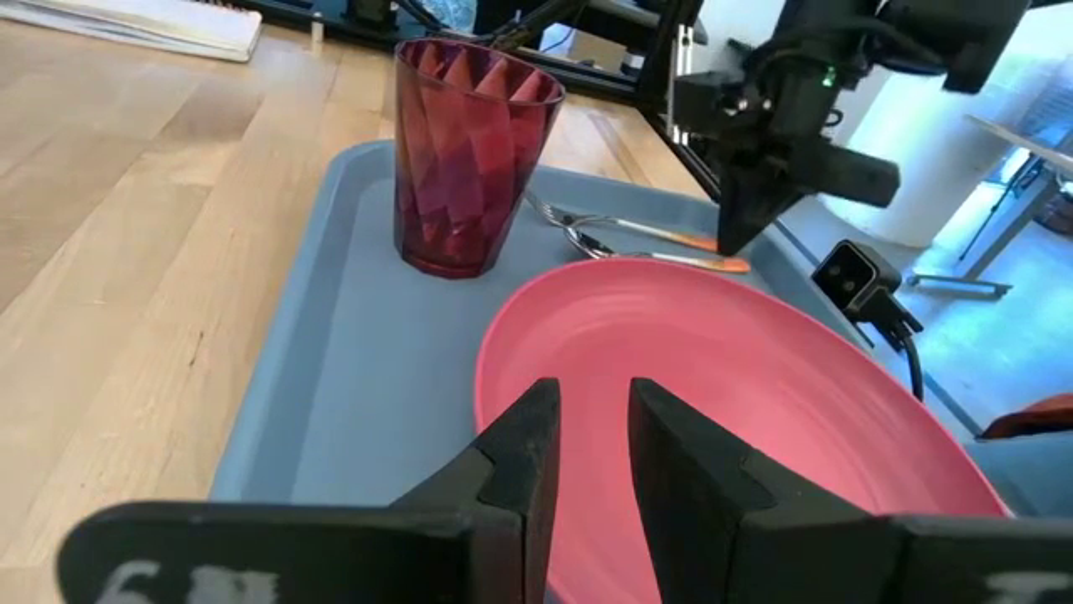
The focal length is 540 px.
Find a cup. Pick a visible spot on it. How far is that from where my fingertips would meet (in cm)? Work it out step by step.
Where the fingertips would meet: at (592, 402), depth ≈ 11.0 cm
Cup: at (478, 101), depth ≈ 26.1 cm
Ahead = object depth - fingertip depth = 26.1 - 11.0 = 15.1 cm
Right of the fingertips ≈ -4.0 cm
Down from the fingertips ≈ -11.8 cm
Distance = √(ahead² + right² + down²) = √(15.1² + (-4.0)² + (-11.8)²) = 19.6 cm
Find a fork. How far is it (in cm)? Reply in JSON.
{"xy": [564, 218], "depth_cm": 42.9}
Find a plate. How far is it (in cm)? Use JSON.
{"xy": [609, 321], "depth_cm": 33.0}
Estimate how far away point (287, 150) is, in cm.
40.3
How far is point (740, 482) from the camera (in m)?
0.07
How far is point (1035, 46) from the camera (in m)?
2.52
